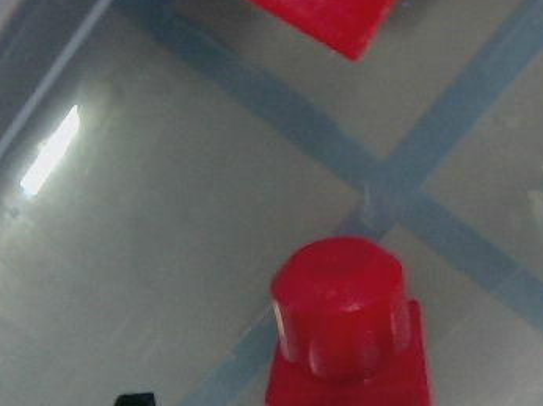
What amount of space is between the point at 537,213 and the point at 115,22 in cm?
10.0

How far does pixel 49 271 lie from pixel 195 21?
0.071m

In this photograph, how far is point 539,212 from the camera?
15.8 cm

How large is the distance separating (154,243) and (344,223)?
44 mm

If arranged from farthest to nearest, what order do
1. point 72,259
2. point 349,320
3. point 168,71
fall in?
point 72,259, point 168,71, point 349,320

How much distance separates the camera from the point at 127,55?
0.155 metres

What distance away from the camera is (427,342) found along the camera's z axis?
17.4 centimetres

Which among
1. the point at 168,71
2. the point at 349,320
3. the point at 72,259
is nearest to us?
the point at 349,320

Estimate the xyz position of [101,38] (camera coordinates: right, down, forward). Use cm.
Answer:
(-3.6, -3.5, 15.4)

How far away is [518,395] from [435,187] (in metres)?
0.058

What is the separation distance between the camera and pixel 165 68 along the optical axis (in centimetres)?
15.5

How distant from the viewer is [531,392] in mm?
176

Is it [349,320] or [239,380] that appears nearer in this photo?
[349,320]

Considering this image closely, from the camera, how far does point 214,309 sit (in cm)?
17.7

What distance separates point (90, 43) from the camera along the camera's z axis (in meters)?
0.155

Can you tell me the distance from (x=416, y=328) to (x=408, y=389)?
17mm

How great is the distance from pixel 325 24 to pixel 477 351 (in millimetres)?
98

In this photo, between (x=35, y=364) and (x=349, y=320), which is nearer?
(x=349, y=320)

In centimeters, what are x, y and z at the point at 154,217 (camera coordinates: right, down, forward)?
(-2.7, 0.3, 16.9)

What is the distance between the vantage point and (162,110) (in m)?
0.159

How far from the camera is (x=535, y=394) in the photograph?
0.176 metres

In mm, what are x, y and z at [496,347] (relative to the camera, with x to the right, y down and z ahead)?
(53, 34, 172)

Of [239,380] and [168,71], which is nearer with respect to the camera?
[168,71]
